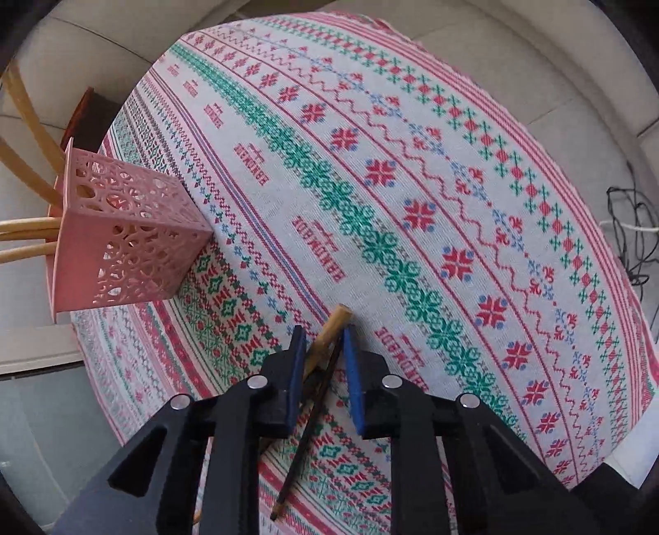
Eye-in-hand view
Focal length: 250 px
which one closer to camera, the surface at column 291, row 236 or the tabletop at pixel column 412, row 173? tabletop at pixel column 412, row 173
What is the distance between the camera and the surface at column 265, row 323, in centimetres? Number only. 13.9
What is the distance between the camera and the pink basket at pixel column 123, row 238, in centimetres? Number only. 9.5
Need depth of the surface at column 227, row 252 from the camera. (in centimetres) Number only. 14.9
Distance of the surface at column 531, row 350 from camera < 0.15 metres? yes
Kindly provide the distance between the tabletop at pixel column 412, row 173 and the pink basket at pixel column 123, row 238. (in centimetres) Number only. 14.6
